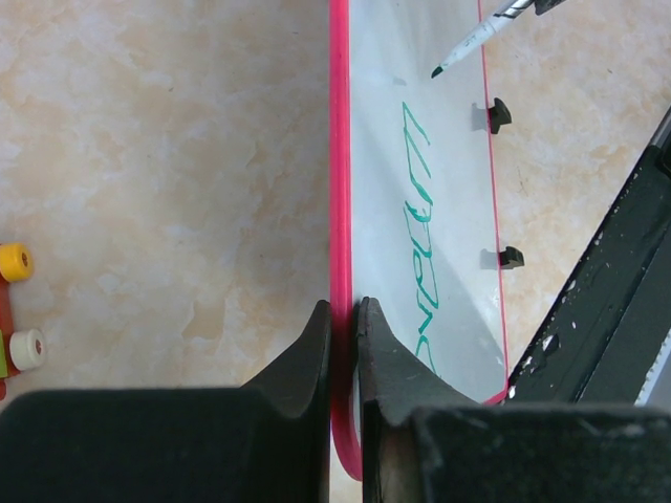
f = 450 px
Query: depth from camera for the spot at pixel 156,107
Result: Around 38.7 cm.
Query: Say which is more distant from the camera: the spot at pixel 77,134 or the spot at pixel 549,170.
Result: Farther: the spot at pixel 549,170
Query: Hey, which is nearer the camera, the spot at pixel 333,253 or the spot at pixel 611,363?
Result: That's the spot at pixel 333,253.
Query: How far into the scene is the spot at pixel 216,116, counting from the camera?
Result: Roughly 39.6 cm.
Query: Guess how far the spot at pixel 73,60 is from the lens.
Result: The camera is 38.0 cm from the spot at pixel 73,60.
